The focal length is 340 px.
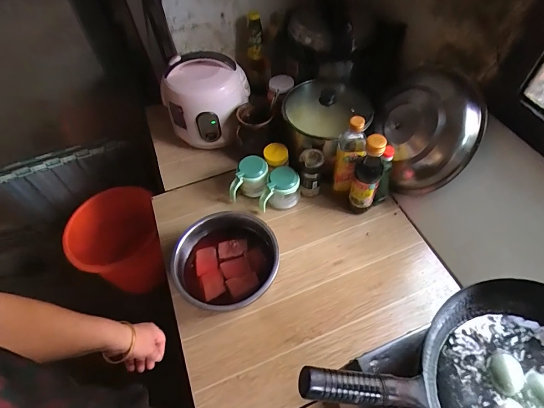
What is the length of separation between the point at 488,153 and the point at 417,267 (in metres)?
0.293

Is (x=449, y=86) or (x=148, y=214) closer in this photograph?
(x=449, y=86)

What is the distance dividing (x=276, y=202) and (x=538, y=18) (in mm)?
610

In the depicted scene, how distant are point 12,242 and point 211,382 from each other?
1.241m

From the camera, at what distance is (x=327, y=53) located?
0.826 m

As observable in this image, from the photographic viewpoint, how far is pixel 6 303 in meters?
0.404

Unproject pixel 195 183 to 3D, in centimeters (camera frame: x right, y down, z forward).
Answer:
(-20.8, -5.5, 92.4)

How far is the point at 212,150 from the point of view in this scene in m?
0.953

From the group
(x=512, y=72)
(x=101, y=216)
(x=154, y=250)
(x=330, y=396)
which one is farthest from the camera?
(x=101, y=216)

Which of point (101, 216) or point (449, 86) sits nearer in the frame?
point (449, 86)

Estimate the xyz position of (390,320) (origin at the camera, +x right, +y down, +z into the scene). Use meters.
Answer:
(0.246, 0.241, 0.702)

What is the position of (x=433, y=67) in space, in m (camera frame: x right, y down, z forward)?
(0.380, -0.324, 0.774)

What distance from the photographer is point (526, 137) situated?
0.659 meters

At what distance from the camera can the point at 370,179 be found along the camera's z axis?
2.424 ft

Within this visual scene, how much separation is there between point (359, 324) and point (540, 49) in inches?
23.94

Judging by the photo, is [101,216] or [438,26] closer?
[438,26]

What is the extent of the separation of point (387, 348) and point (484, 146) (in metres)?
0.467

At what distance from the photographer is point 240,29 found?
903 millimetres

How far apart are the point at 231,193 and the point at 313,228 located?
22.4 cm

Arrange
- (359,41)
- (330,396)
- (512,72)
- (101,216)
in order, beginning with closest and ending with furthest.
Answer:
(330,396), (512,72), (359,41), (101,216)

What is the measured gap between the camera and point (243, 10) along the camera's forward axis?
927 millimetres

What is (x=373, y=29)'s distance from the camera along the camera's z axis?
81.0 cm

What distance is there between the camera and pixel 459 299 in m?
0.501
